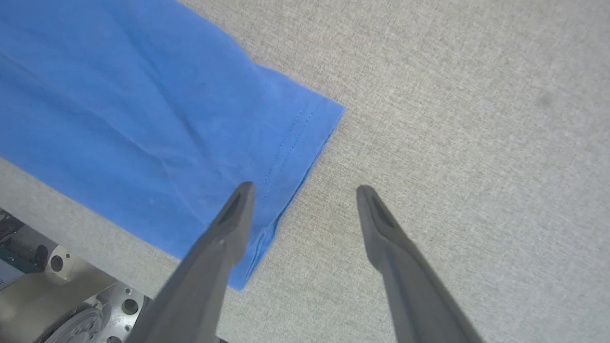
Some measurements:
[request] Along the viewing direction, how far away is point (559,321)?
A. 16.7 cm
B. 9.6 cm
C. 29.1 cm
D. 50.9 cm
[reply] A
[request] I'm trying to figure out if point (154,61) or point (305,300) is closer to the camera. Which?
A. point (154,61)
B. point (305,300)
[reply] A
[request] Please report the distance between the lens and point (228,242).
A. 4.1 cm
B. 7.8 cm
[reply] B
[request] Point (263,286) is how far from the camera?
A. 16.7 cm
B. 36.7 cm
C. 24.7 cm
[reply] A
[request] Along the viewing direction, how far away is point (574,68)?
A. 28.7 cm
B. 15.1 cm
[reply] B
